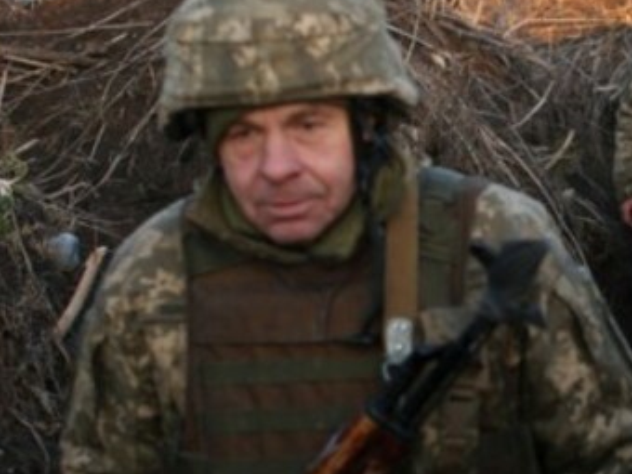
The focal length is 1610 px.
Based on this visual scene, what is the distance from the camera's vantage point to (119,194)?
6.60m

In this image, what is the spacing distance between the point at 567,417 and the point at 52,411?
2274 millimetres

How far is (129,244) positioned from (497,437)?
72 cm

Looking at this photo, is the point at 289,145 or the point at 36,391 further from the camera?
the point at 36,391

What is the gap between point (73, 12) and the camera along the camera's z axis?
8.01 m

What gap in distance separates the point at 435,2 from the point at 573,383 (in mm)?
6153

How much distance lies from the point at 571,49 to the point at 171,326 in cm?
751

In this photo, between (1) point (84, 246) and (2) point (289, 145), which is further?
(1) point (84, 246)

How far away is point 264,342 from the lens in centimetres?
260

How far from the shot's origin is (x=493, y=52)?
8.63 m

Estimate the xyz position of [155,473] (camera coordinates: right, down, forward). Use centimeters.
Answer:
(-28, 41, 280)

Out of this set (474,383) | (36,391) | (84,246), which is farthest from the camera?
(84,246)

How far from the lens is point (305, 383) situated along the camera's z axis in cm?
260

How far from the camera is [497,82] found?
27.7 feet

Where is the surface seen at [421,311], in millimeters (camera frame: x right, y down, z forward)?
(165, 117, 2532)

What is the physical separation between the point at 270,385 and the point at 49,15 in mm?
5700

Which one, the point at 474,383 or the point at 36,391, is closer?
the point at 474,383

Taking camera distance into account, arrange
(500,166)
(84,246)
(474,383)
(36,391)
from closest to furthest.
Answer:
(474,383)
(36,391)
(84,246)
(500,166)

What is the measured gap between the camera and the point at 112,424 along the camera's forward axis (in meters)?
2.75

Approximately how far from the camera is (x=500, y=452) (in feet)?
8.49

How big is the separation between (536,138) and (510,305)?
6.19 meters

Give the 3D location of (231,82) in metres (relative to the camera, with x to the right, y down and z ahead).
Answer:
(-0.13, -0.24, 2.56)

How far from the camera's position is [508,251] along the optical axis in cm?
241
